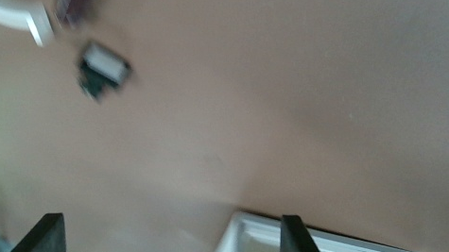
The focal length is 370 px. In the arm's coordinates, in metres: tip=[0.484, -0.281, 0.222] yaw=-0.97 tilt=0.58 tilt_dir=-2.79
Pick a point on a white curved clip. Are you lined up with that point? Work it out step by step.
White curved clip: pixel (19, 14)
Where the gripper would land: (220, 18)
Error right in the picture ≈ -0.199 m
Error up in the picture ≈ 0.000 m
Picture right, in the arm's axes = (cos(yaw), sin(yaw)) = (cos(-0.97), sin(-0.97)) = (0.565, -0.825)
Picture up, in the arm's axes = (-sin(yaw), cos(yaw)) = (0.825, 0.565)
Move = error right × picture right + error up × picture up = -0.199 × (0.565, -0.825) + 0.000 × (0.825, 0.565) = (-0.112, 0.164) m
Goal = tip + move = (0.484, -0.281) + (-0.112, 0.164) = (0.372, -0.117) m
Distance to move = √((-0.112)² + 0.164²) = 0.199 m
Lined up (within 0.02 m)? 0.199 ≥ 0.02, so no
